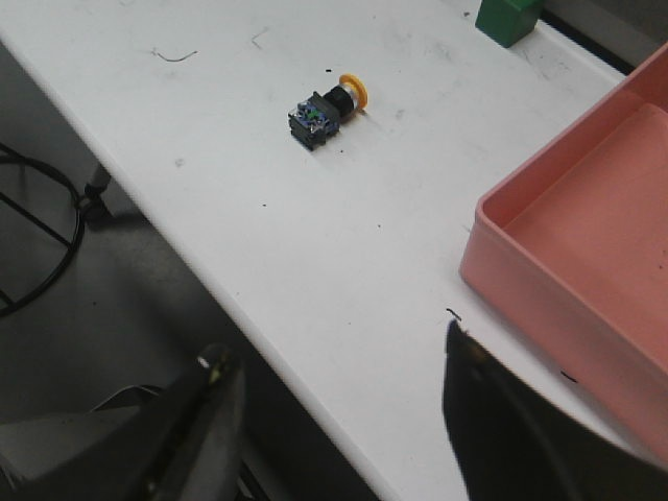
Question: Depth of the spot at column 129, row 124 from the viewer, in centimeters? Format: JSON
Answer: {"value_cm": 50.9}

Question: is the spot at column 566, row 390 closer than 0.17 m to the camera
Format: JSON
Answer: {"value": false}

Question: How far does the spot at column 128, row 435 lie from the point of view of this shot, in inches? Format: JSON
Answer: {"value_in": 3.0}

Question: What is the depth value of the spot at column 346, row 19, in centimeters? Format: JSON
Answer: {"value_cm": 59.1}

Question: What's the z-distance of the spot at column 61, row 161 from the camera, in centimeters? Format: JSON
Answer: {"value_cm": 137.1}

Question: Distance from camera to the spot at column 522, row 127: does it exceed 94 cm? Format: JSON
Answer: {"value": false}

